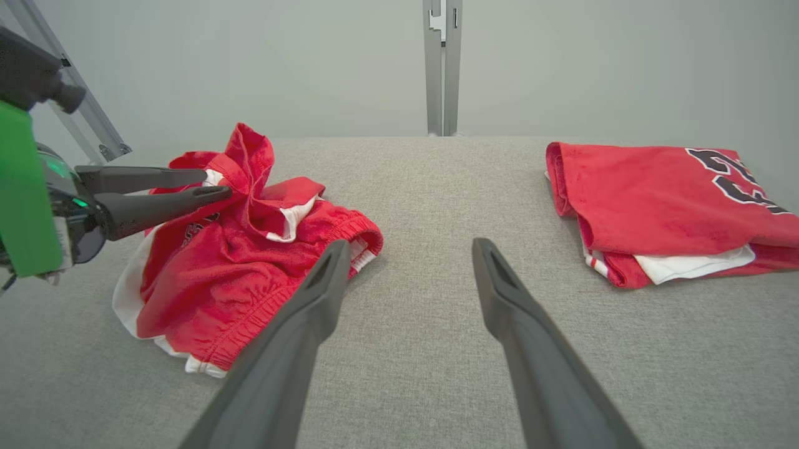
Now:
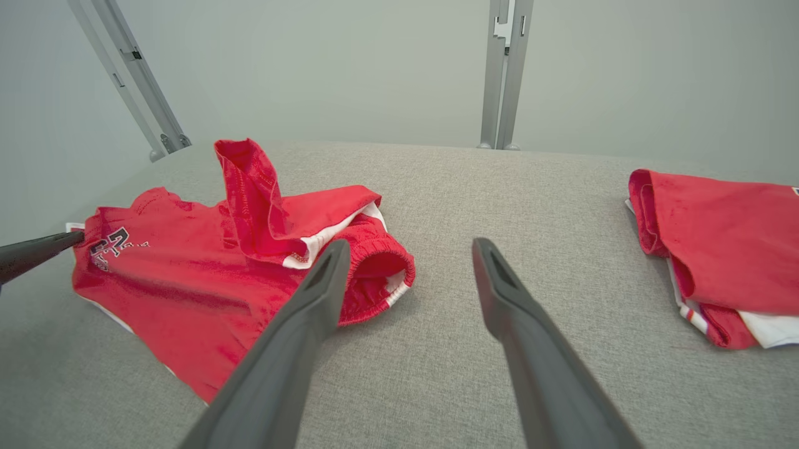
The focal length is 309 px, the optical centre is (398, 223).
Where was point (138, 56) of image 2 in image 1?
[67, 63]
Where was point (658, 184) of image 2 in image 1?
[567, 153]
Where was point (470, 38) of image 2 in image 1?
[408, 33]
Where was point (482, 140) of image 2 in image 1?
[429, 129]
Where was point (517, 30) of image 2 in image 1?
[450, 23]
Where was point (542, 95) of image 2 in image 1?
[479, 84]
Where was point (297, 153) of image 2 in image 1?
hidden
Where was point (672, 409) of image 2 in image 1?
[578, 343]
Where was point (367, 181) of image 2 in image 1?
[310, 172]
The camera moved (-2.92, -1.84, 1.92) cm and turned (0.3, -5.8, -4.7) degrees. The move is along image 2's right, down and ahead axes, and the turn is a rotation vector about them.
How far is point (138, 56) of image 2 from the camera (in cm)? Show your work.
In image 1: (67, 63)
Lens distortion: too large to triangulate
Depth ≈ 84.6 cm
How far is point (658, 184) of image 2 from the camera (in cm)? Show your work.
In image 1: (567, 153)
Lens distortion: too large to triangulate
Depth ≈ 27.3 cm
